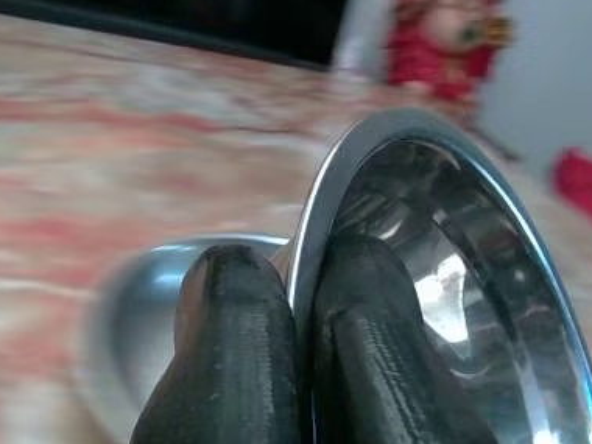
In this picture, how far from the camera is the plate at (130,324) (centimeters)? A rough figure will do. 28 cm.
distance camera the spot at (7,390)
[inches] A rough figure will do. 10 in.
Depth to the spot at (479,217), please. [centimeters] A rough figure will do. 18 cm.
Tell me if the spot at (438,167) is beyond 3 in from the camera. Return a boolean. True
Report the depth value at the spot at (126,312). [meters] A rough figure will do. 0.28 m.
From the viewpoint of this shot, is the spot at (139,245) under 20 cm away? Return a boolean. False
